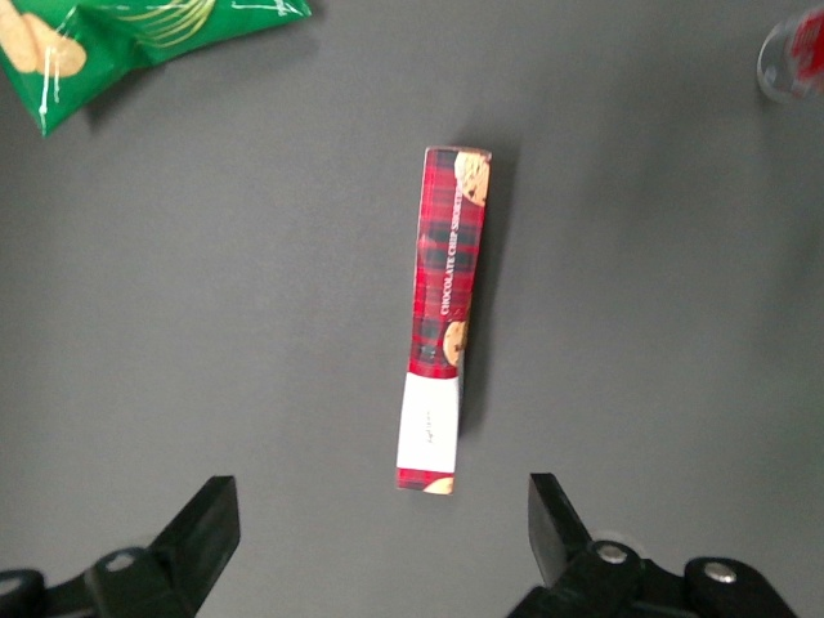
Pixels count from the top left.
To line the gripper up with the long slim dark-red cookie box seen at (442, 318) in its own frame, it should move 3.0 centimetres right and 2.5 centimetres up.
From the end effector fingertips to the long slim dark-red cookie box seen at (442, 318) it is 16.4 centimetres.
